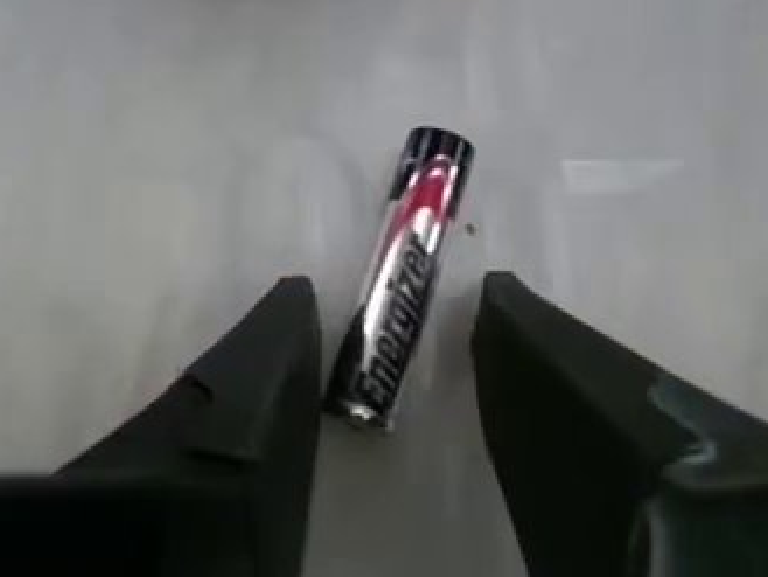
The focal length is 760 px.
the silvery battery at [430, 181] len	4.3 cm
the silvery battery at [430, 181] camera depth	11.0 cm
